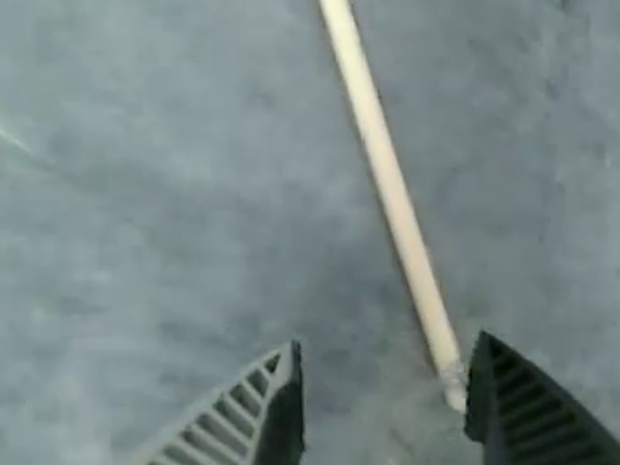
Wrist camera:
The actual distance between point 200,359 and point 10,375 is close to 0.038 m.
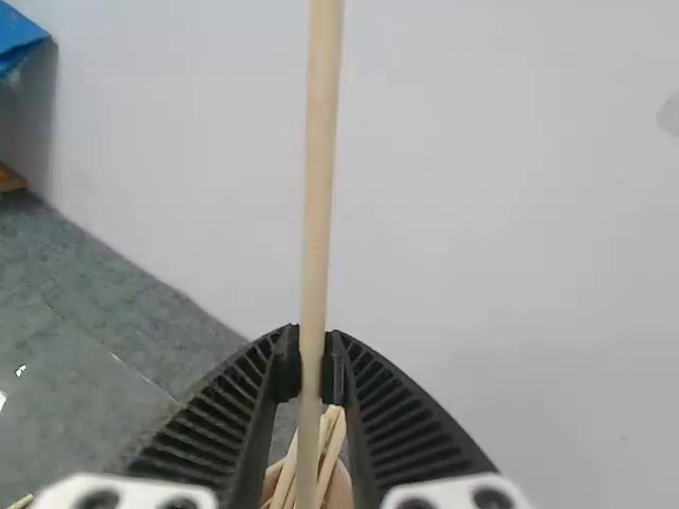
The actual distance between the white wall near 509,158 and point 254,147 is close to 0.191 m.
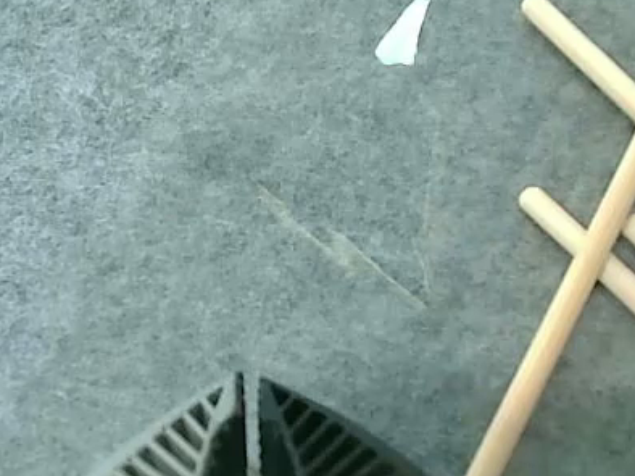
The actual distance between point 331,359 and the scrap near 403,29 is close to 0.068 m.
